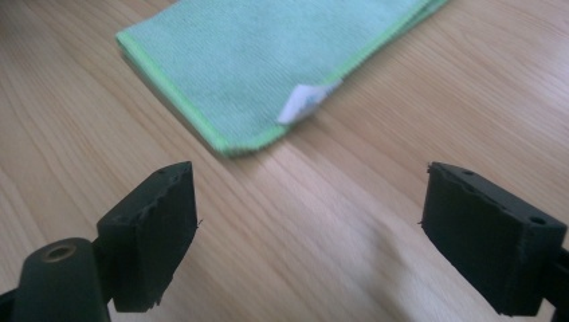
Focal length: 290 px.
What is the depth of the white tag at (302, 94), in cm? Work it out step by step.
Actual size ≈ 1.4 cm
Edges: (295, 87), (315, 107)
Size in pixels = √((315 − 295)² + (107 − 87)²) = 28 px
Depth = focal length × actual size / size in pixels = 290 × 1.4 / 28 = 14.5 cm
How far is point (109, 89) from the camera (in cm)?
17.3
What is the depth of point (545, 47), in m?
0.169
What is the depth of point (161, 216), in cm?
7.3
